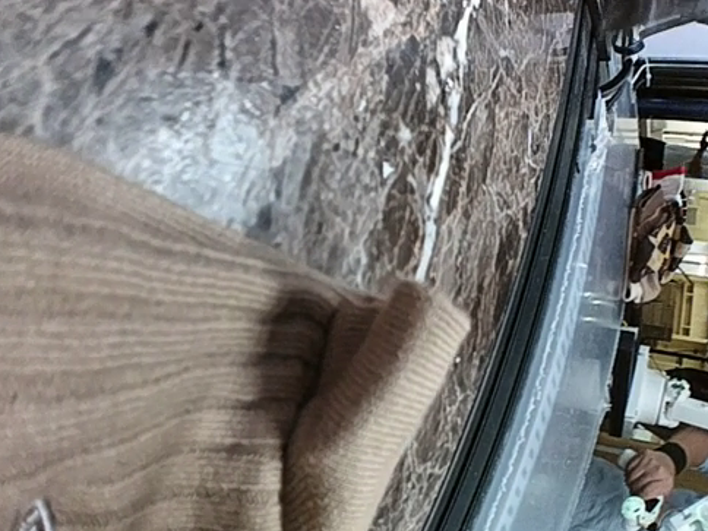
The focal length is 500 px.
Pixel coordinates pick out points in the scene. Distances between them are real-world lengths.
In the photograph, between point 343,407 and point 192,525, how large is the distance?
1.20 inches

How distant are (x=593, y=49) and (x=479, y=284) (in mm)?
291

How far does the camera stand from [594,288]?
0.366m

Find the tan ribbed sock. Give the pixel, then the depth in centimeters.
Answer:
(82,367), 5.3 centimeters

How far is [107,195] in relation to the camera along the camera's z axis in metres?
0.055

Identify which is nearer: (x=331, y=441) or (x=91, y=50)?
(x=91, y=50)

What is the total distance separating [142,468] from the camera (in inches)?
2.43

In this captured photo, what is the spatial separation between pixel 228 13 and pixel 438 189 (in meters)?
0.076

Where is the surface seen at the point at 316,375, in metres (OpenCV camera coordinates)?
(-0.006, 0.019, 0.086)

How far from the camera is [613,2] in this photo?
1.193 feet

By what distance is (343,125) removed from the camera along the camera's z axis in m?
0.095

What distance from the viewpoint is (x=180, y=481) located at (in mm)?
67

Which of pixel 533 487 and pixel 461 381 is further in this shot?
pixel 533 487

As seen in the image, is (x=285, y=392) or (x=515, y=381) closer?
(x=285, y=392)

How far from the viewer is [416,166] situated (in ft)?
0.392

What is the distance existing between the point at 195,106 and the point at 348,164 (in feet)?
0.123

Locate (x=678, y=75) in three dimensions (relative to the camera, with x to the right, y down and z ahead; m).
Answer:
(0.486, -0.284, 0.608)

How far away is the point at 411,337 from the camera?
8.0 cm
